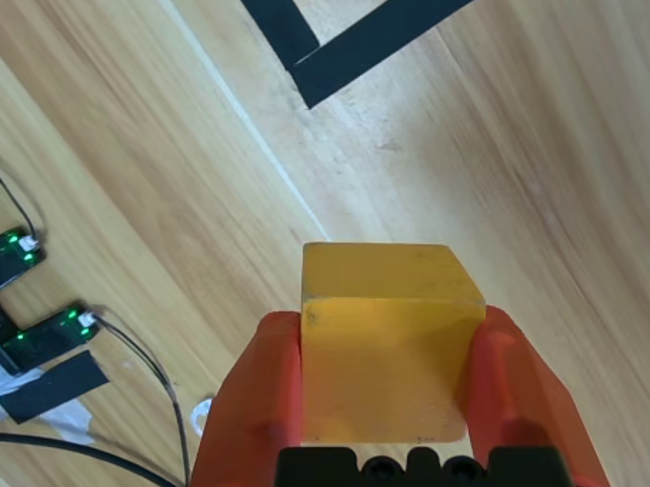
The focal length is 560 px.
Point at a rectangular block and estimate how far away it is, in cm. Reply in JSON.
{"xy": [393, 310], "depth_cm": 12.5}
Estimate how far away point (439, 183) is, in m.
0.270
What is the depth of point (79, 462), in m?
0.386
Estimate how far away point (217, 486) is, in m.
0.088
